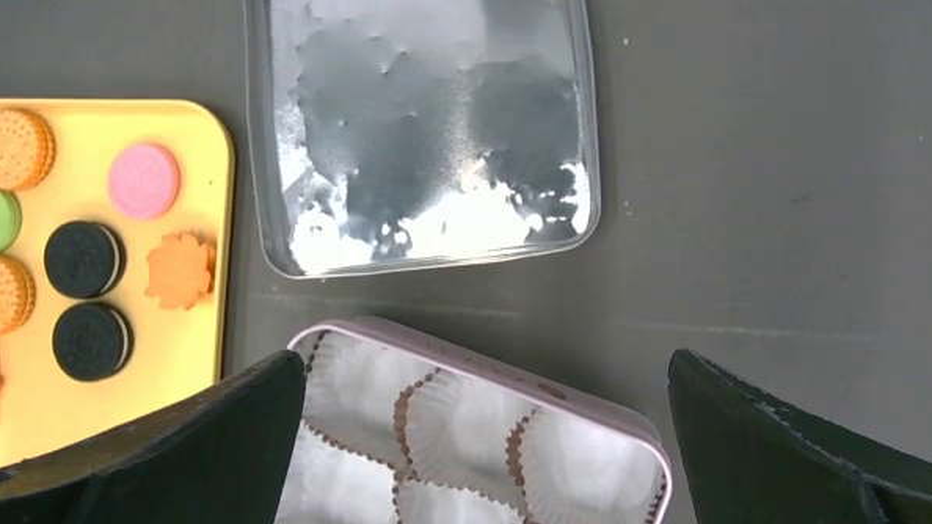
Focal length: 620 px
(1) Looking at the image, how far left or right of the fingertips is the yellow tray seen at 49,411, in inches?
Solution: 10.6 in to the left
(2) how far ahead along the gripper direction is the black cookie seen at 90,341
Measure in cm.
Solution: 11.8 cm
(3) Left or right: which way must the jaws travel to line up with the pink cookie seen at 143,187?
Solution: left
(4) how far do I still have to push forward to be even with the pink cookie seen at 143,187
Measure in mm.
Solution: 188 mm
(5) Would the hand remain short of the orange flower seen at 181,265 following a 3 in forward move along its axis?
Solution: yes
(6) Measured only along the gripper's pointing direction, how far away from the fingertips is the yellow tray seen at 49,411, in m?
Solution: 0.095 m
